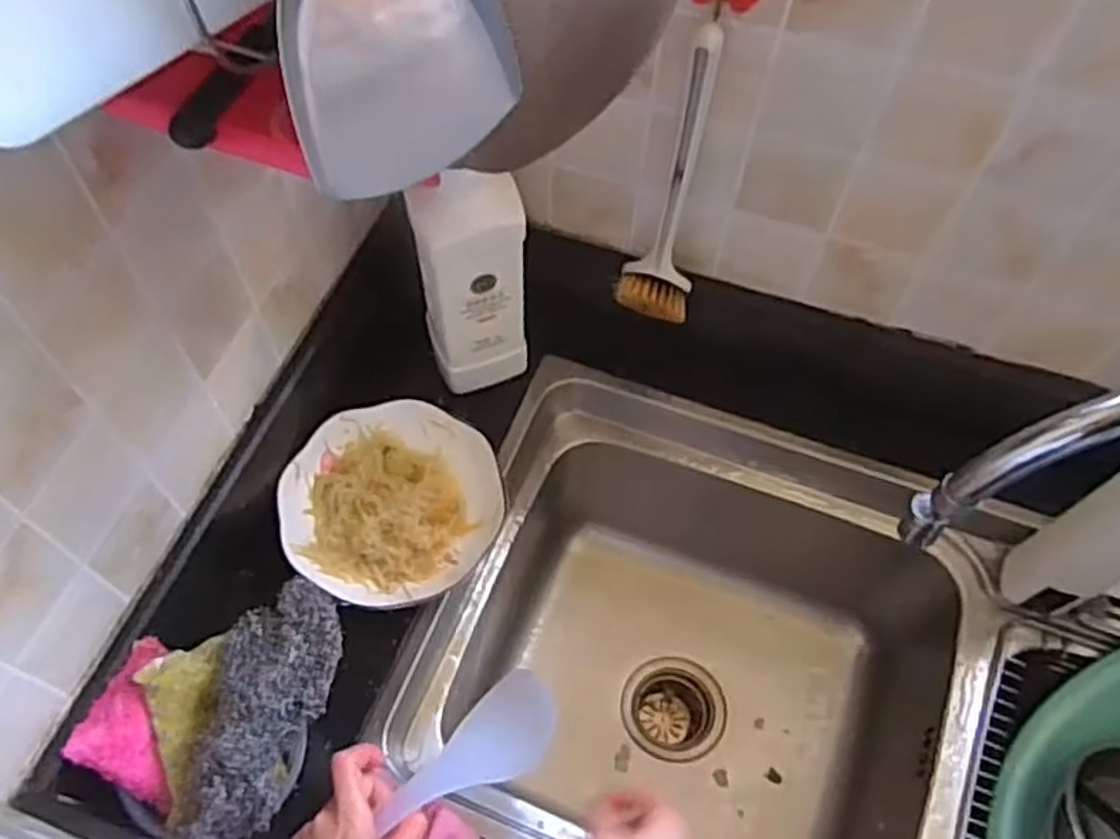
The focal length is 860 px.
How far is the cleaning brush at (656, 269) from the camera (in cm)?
62.8
